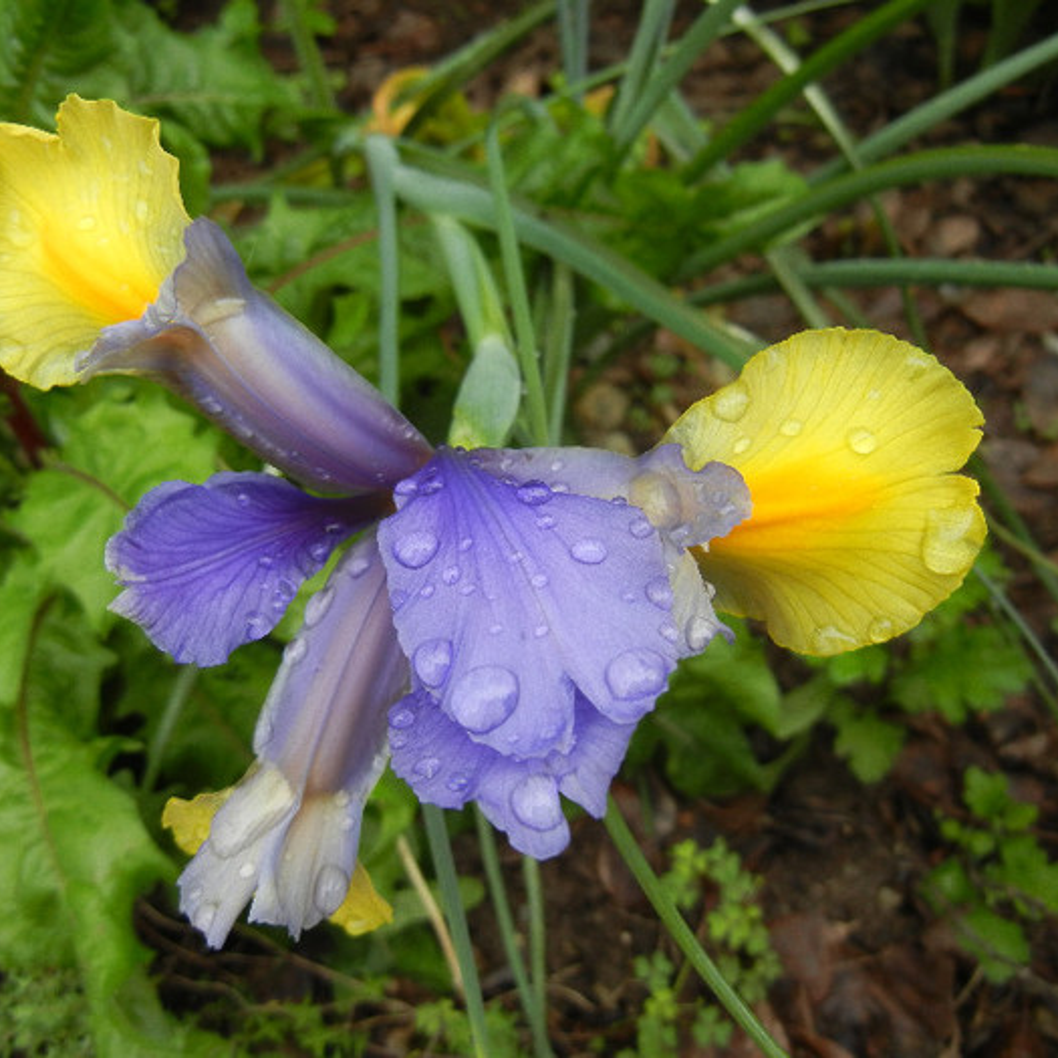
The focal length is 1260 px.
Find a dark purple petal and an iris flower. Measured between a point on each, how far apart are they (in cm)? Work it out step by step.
Dark purple petal: at (260, 373), depth ≈ 11.4 cm
Iris flower: at (438, 541), depth ≈ 10.4 cm
Difference across the image ≈ 2.2 cm
Depth difference = 11.4 - 10.4 = 1.0 cm
Straight-line distance = √(difference across the image² + depth difference²) = √(2.2² + 1.0²) = 2.4 cm
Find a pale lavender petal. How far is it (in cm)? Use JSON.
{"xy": [305, 764], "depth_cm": 11.4}
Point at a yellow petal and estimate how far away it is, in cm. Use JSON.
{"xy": [841, 486], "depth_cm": 10.6}
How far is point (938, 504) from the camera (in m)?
0.104
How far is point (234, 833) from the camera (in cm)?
11.1
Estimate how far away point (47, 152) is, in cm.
11.5
